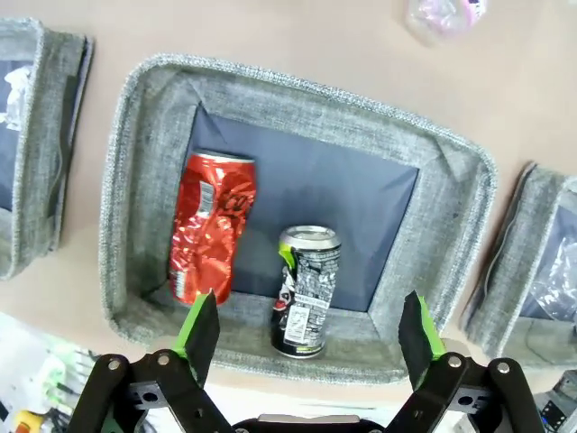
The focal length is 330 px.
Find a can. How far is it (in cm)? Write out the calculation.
Location: (309, 248)
Endpoints: (281, 289), (332, 294)
Apparent span = √((332 - 281)² + (294 - 289)²) = 51 px
True span ≈ 4.3 cm
Distance = focal length × true span / apparent span = 330 × 4.3 / 51 = 27.8 cm
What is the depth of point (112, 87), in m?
0.250
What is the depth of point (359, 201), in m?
0.292
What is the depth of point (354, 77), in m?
0.266
